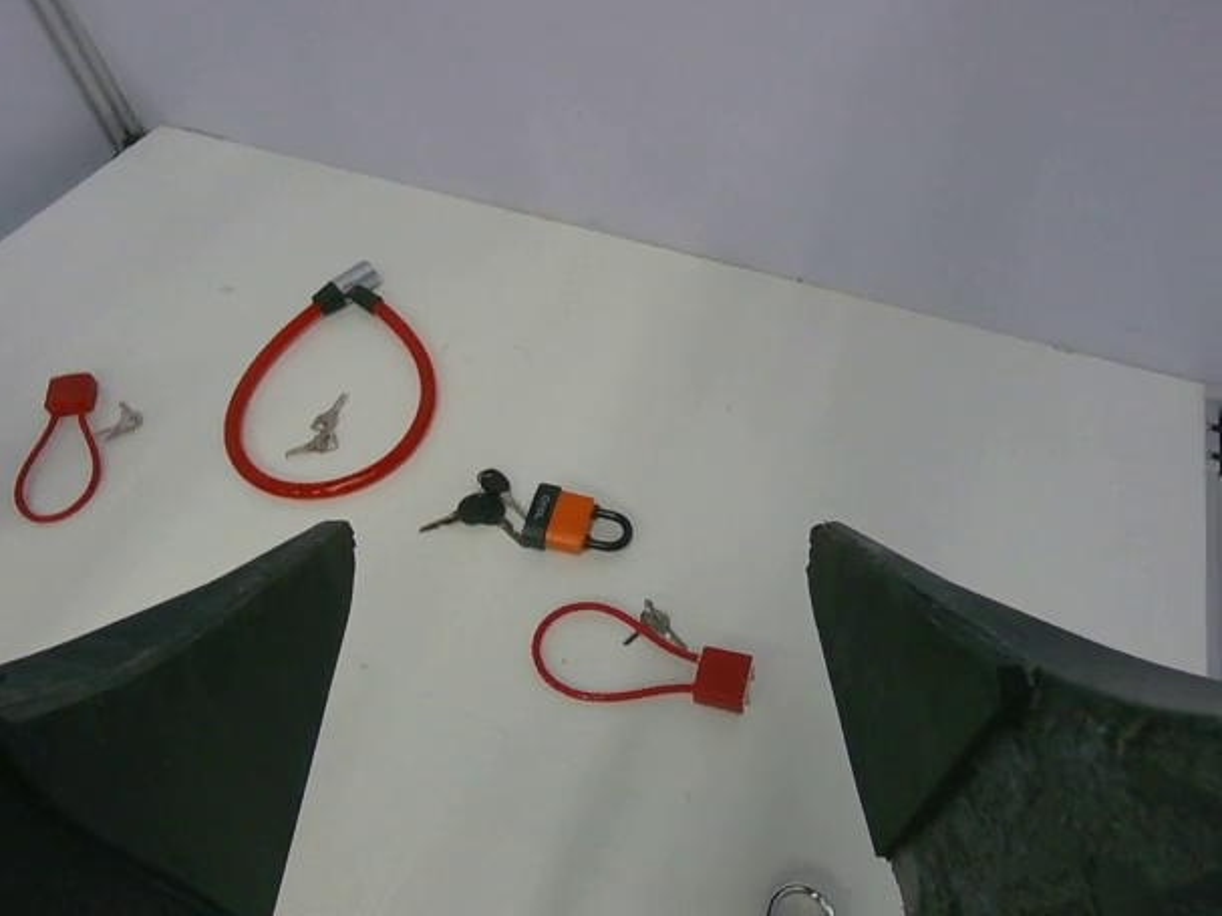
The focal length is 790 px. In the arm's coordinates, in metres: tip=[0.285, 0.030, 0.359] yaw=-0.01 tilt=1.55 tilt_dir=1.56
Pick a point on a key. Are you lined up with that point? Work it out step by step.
Key: pixel (482, 508)
Spot straight below the gripper: (621, 886)
Offset right in the picture ≈ -0.092 m
Offset up in the picture ≈ 0.239 m
Picture right, in the arm's axes = (cos(yaw), sin(yaw)) = (cos(-0.01), sin(-0.01)) = (1.000, -0.010)
Picture up, in the arm's axes = (-sin(yaw), cos(yaw)) = (0.010, 1.000)
Move = offset right × picture right + offset up × picture up = -0.092 × (1.000, -0.010) + 0.239 × (0.010, 1.000) = (-0.090, 0.240) m
Goal = tip + move = (0.285, 0.030) + (-0.090, 0.240) = (0.195, 0.270) m
Distance to move = √((-0.090)² + 0.240²) = 0.256 m
Lined up (within 0.02 m)? 0.256 ≥ 0.02, so no
